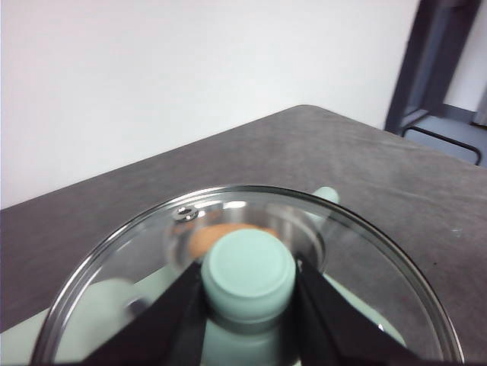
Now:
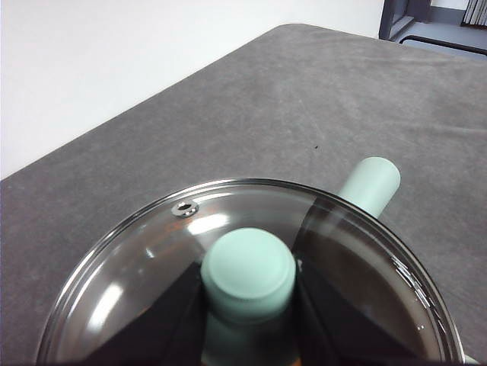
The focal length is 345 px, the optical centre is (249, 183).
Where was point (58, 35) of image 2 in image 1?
[153, 92]
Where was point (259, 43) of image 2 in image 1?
[281, 114]
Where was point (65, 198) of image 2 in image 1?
[136, 193]
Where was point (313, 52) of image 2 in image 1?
[319, 127]
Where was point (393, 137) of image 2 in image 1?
[360, 191]
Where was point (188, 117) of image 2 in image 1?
[222, 156]
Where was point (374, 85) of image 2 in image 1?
[357, 156]
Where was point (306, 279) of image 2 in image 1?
on the gripper
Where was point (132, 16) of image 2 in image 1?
[199, 86]
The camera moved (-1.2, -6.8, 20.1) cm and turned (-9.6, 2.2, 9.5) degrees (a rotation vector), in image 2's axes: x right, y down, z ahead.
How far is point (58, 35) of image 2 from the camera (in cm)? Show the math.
Same point in image 1: (153, 92)
Lens distortion: small
Corrected for the turn = (153, 92) rotated by (9.6, -2.2, -9.5) degrees = (113, 45)
Parallax in x = 113 - 58 = 55 px
Pixels from centre = 113 - 249 = -136 px
Depth = (focal length × move right - pixels from centre × move ahead) / parallax = (345 × (-1.2) - (-136) × 20.1) / 55 = (-414 - (-2733.6)) / 55 = 2319.6 / 55 = 42.2 cm
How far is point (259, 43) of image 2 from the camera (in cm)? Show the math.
Same point in image 1: (281, 114)
Lens distortion: small
Corrected for the turn = (281, 114) rotated by (9.6, -2.2, -9.5) degrees = (252, 48)
Parallax in x = 252 - 259 = -7 px, too small to triangulate
Depth by eye ≈ 70.8 cm
